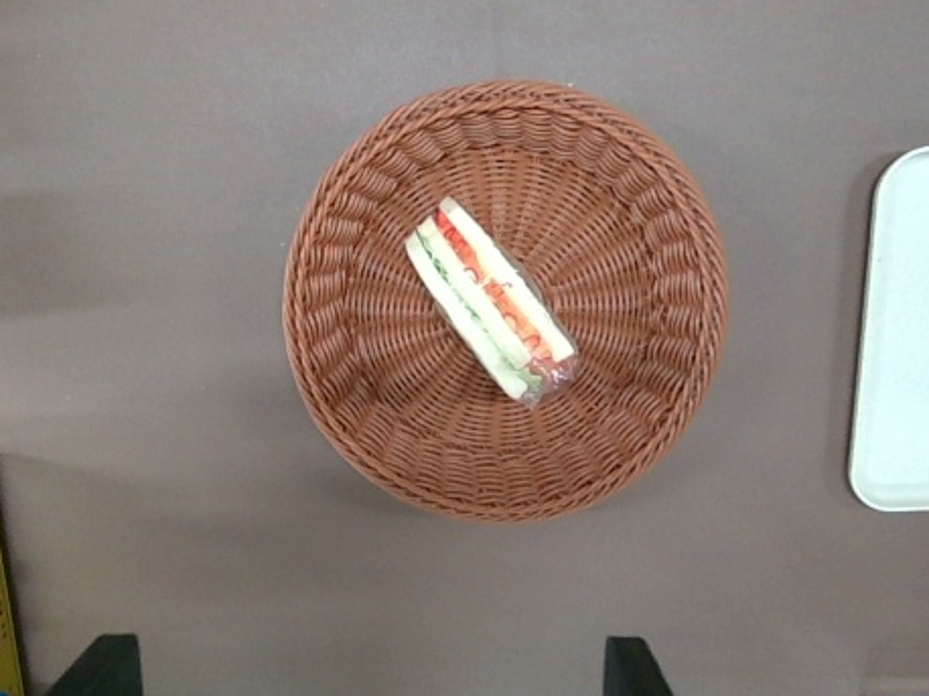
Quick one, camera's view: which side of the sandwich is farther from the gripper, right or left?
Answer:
right
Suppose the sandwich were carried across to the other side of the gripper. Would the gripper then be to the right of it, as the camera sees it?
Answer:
yes
